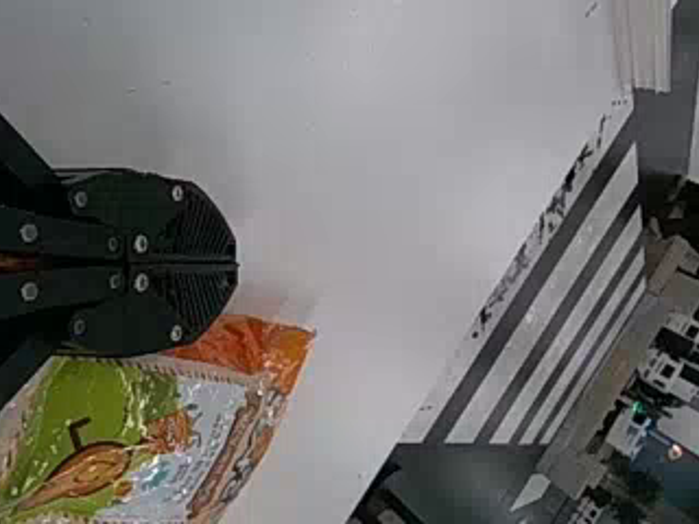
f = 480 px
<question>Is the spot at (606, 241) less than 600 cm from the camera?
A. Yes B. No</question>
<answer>A.</answer>
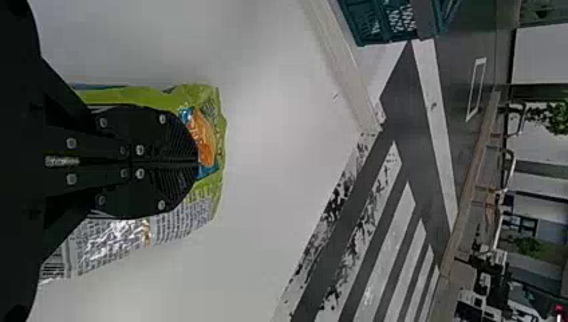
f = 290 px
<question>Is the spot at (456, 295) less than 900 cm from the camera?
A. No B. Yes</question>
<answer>B.</answer>
